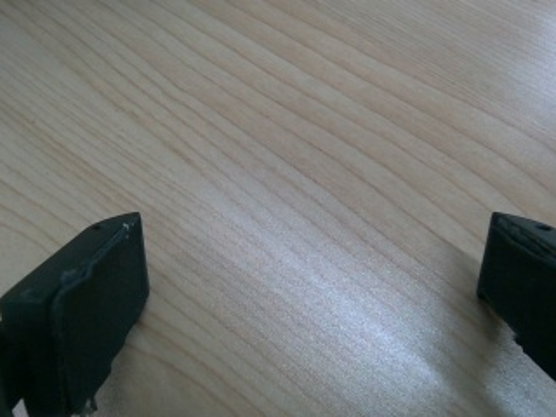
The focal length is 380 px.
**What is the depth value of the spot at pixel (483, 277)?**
Roughly 94 mm

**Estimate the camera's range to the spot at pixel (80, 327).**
Roughly 61 mm

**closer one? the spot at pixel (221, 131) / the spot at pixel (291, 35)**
The spot at pixel (221, 131)

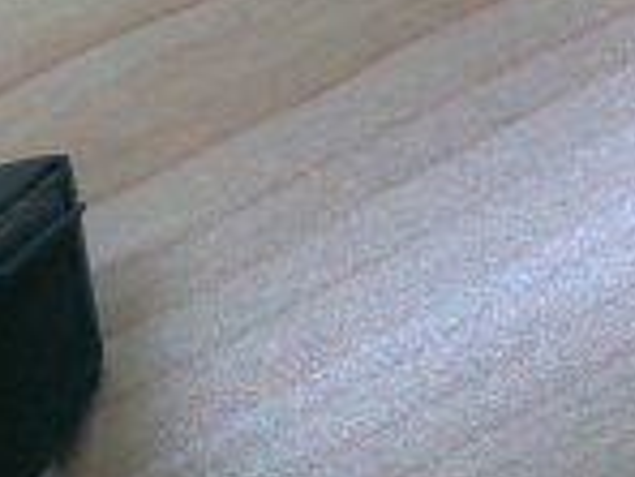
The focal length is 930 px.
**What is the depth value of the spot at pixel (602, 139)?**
Roughly 106 mm

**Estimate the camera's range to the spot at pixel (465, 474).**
Roughly 95 mm

